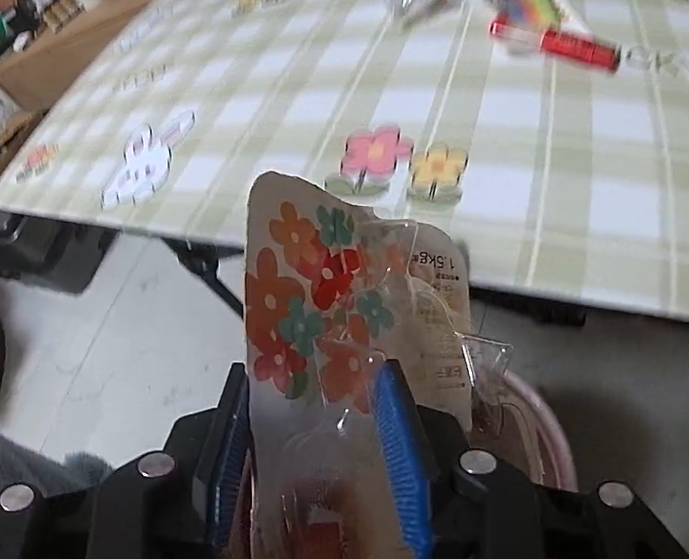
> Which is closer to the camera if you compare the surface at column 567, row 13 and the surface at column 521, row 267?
The surface at column 521, row 267.
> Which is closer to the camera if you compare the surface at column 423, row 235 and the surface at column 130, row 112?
The surface at column 423, row 235.
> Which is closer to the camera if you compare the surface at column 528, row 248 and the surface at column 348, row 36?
The surface at column 528, row 248.
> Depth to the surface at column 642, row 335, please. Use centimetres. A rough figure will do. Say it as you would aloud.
Sixty centimetres.
